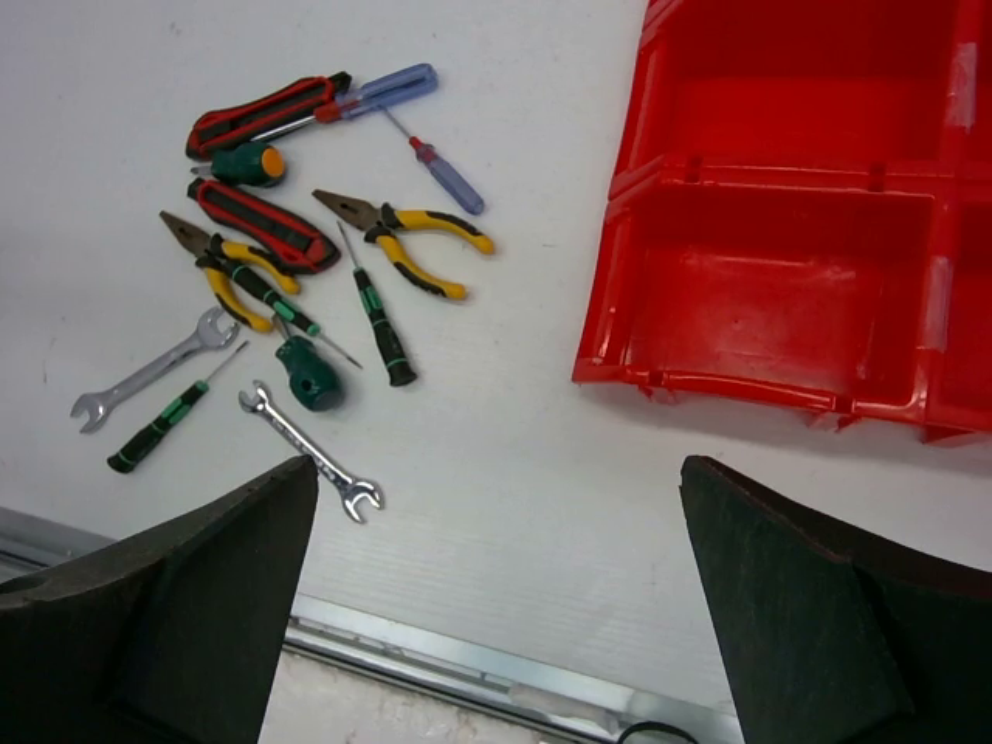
With columns numbered from the left edge, is the column shift that would bring the red-black handle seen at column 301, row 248 to the centre negative or positive? positive
With a left-right mirroring error, which side of the gripper would the red-black handle show up on in the camera image, right or left? right
